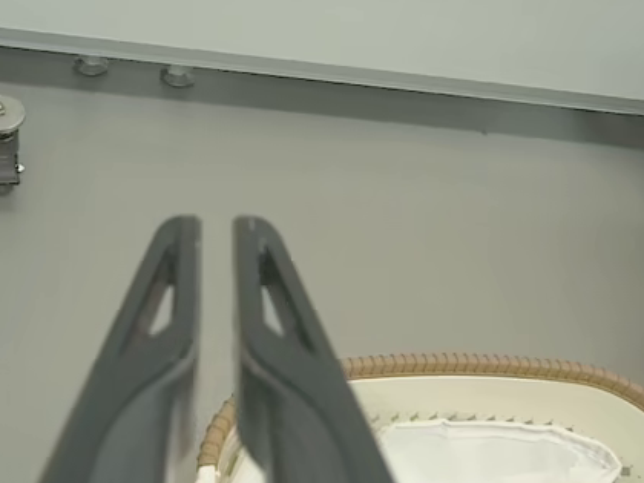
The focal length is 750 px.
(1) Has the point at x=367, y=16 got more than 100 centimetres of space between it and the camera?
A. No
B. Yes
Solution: A
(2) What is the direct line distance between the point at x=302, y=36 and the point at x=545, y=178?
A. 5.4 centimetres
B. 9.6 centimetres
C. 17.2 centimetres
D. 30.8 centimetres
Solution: D
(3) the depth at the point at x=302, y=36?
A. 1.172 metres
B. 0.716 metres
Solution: B
